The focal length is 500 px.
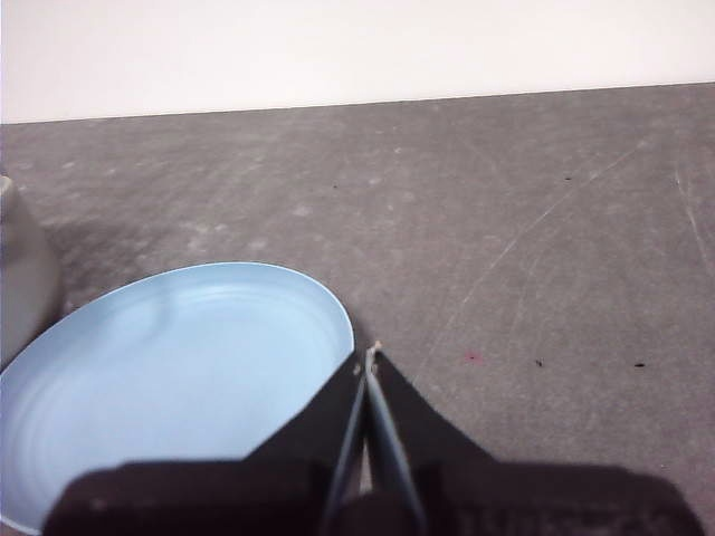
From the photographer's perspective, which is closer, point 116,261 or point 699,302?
point 699,302

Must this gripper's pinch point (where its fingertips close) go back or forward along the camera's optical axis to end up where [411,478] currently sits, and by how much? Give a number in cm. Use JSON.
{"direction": "back", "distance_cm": 6.0}

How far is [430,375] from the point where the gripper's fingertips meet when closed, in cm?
16.3

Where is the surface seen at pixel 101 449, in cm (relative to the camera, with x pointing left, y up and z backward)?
(13.8, -9.6, -26.4)

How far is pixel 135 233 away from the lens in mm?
467

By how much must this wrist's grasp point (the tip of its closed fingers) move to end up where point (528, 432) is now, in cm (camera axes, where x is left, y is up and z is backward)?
(-8.1, -5.6, -11.7)

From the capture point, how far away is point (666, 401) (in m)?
0.257

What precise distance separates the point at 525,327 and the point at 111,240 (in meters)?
0.366

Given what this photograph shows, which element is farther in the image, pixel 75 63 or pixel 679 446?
pixel 75 63

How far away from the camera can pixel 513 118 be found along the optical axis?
618mm

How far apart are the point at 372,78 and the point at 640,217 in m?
0.450

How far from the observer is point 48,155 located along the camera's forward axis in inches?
26.73

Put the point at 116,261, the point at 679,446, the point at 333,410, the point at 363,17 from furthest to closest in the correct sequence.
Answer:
the point at 363,17 > the point at 116,261 > the point at 679,446 > the point at 333,410

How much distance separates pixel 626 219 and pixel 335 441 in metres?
0.385

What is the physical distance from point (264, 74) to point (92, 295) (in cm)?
47.2

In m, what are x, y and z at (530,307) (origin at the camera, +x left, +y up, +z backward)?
(-0.106, -0.027, -0.326)

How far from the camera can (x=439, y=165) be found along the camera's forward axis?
0.525 meters

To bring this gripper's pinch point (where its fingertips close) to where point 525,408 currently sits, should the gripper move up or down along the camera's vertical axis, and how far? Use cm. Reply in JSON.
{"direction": "down", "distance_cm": 4.8}

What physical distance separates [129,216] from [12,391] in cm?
25.0

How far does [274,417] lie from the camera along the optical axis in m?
0.270

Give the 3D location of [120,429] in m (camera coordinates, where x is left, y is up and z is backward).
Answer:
(0.133, -0.088, -0.274)

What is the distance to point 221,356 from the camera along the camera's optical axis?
0.314 meters

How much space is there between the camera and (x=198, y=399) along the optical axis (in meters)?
0.287

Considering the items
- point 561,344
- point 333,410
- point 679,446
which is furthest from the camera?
point 561,344

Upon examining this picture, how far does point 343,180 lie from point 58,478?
0.358 m

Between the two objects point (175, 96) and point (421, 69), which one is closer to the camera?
point (421, 69)

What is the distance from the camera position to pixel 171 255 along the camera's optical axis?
428 millimetres
